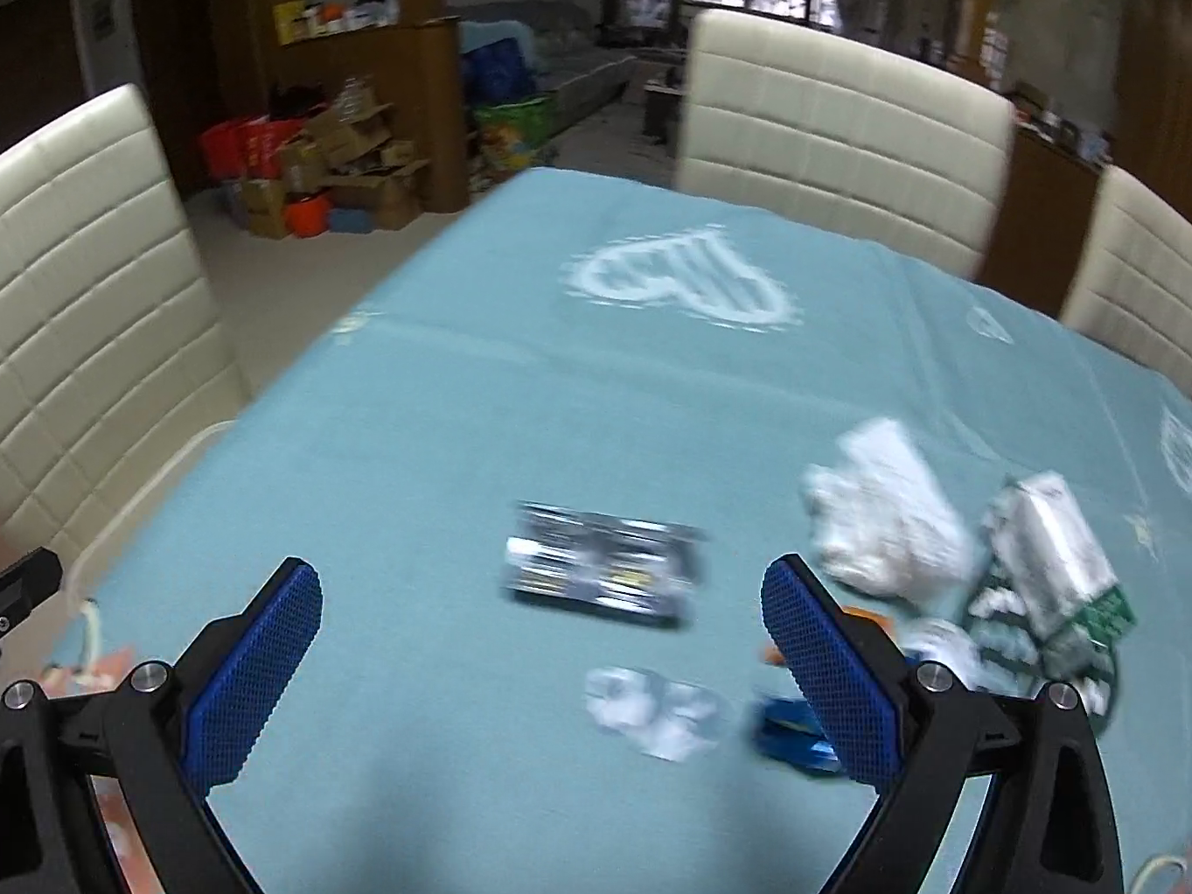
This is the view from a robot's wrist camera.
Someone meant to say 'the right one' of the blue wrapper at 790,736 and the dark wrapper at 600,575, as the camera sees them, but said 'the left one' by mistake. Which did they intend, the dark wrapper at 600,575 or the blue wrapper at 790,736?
the blue wrapper

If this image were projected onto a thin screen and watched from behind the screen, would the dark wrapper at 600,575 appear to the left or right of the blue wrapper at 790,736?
right

